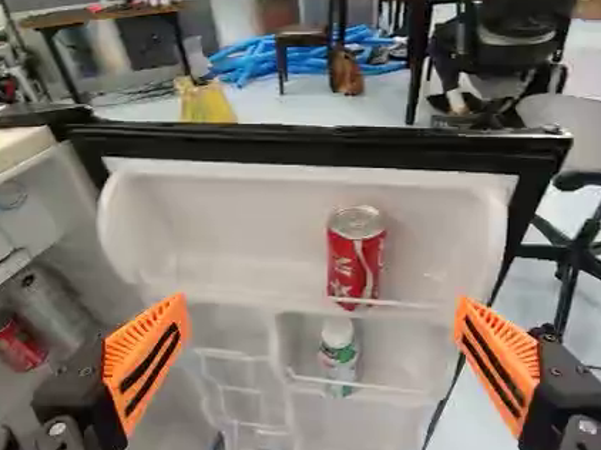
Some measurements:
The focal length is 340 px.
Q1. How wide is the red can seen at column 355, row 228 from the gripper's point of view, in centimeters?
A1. The red can seen at column 355, row 228: about 4.8 centimeters.

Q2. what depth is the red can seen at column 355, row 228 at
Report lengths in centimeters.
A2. Maybe 30.5 centimeters.

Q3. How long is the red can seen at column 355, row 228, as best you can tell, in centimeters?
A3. Around 9.2 centimeters long.

